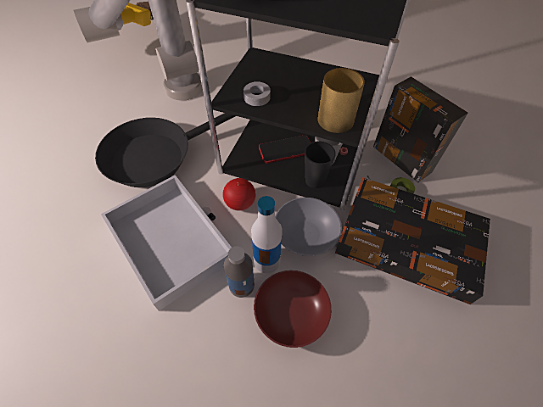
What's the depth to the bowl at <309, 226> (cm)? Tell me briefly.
Looks like 83.4 cm.
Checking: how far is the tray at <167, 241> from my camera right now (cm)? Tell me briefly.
About 81.1 cm from the camera.
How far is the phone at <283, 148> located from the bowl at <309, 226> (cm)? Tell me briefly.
It comes to 24.8 cm.
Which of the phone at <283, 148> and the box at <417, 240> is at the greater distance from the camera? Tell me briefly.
The phone, by depth.
